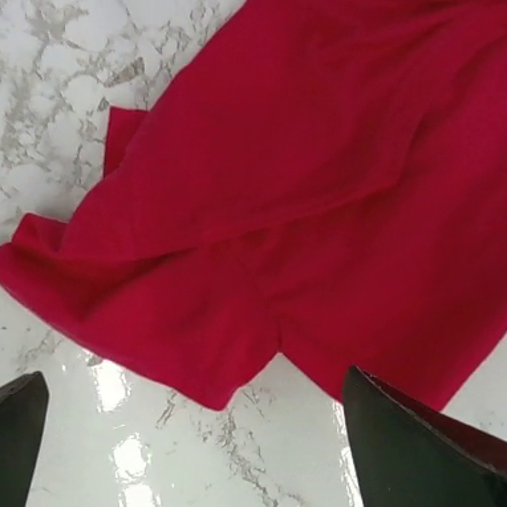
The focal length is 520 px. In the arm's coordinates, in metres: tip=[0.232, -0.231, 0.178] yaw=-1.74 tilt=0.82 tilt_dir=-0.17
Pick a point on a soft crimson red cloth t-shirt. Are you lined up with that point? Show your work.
Soft crimson red cloth t-shirt: pixel (332, 195)
Where the gripper would land if lowered vertically: (194, 337)
Offset right in the image ≈ 0.075 m
Offset up in the image ≈ 0.078 m
Image right, in the arm's axes = (cos(yaw), sin(yaw)) = (cos(-1.74), sin(-1.74)) = (-0.168, -0.986)
Image up, in the arm's axes = (-sin(yaw), cos(yaw)) = (0.986, -0.168)
Move = offset right × image right + offset up × image up = 0.075 × (-0.168, -0.986) + 0.078 × (0.986, -0.168) = (0.064, -0.087) m
Goal = tip + move = (0.232, -0.231) + (0.064, -0.087) = (0.296, -0.318) m
Distance to move = √(0.064² + (-0.087)²) = 0.108 m
Lined up (within 0.02 m)? 0.108 ≥ 0.02, so no
